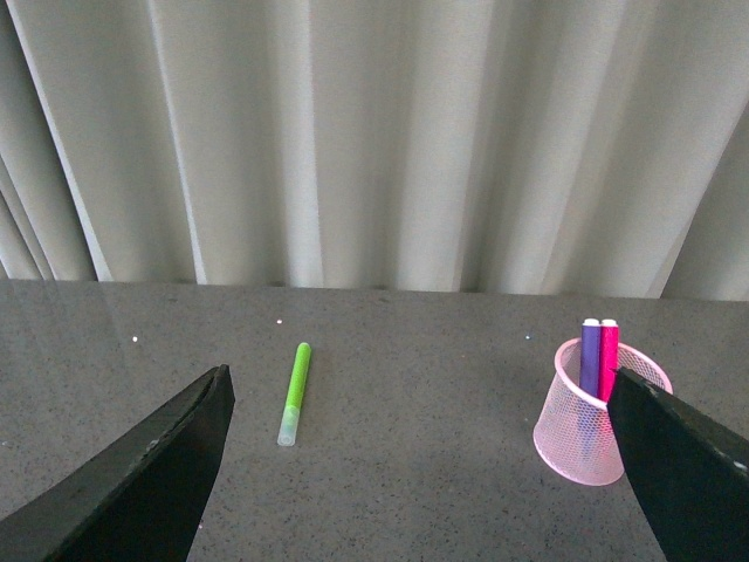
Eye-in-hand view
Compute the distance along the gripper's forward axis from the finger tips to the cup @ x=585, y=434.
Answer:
approx. 0.19 m
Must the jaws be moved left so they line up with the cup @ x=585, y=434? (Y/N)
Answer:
N
